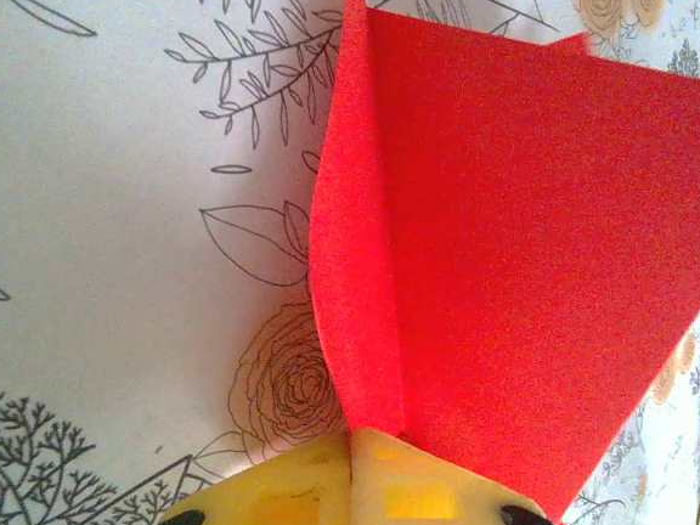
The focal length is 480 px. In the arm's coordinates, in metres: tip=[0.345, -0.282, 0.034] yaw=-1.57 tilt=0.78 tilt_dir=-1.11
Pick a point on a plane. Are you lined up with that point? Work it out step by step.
Plane: pixel (509, 232)
Going straight down, the gripper lands at: (304, 428)
Gap right in the picture ≈ 0.027 m
Gap up in the picture ≈ 0.043 m
Picture right, in the arm's axes = (cos(yaw), sin(yaw)) = (cos(-1.57), sin(-1.57)) = (0.001, -1.000)
Picture up, in the arm's axes = (-sin(yaw), cos(yaw)) = (1.000, 0.001)
Move = gap right * picture right + gap up * picture up = 0.027 * (0.001, -1.000) + 0.043 * (1.000, 0.001) = (0.043, -0.027) m
Target = tip + move = (0.345, -0.282) + (0.043, -0.027) = (0.388, -0.309) m
Length of the move = sqrt(0.043^2 + (-0.027)^2) = 0.051 m
Lined up (within 0.02 m)? 0.051 >= 0.02, so no
